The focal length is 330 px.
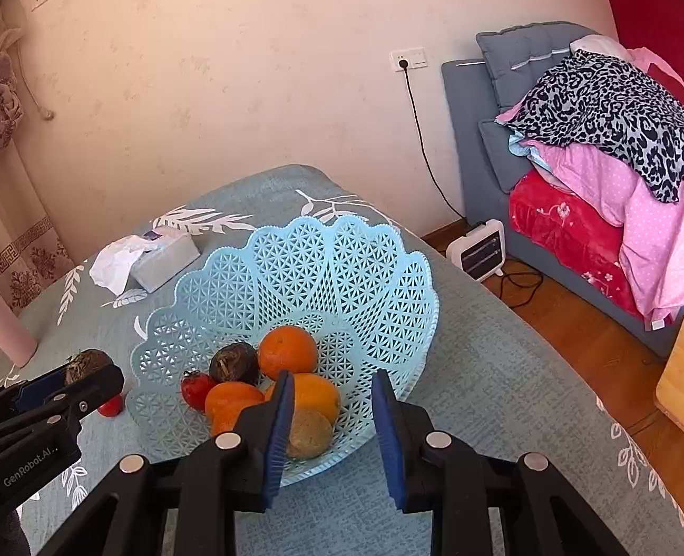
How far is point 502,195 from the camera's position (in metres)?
1.273

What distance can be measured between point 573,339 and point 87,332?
4.377ft

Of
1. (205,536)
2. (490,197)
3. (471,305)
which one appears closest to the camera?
(205,536)

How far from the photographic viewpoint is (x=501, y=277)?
1290 mm

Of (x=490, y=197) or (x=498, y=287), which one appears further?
(x=490, y=197)

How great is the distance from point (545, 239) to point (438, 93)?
783mm

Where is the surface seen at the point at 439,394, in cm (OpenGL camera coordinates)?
(5.8, -6.8, -17.6)

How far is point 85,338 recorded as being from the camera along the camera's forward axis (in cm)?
33.8

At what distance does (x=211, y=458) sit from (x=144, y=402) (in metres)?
0.155

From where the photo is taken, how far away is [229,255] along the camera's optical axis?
27.5cm

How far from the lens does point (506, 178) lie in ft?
4.017

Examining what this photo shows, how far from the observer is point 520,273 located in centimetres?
127.5

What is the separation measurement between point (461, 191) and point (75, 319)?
1617 mm

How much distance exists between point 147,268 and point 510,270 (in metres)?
1.377

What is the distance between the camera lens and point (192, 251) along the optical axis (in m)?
0.410

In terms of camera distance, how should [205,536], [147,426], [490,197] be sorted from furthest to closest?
[490,197] → [147,426] → [205,536]

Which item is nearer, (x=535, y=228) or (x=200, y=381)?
(x=200, y=381)

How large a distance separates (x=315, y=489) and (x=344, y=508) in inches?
0.82

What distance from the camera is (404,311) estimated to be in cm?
20.4

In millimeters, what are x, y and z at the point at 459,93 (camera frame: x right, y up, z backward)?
(522, 826, -1206)

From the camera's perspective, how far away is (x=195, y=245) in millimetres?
446

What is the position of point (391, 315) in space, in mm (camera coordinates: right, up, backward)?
(33, -25, -214)

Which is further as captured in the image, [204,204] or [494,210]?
[494,210]
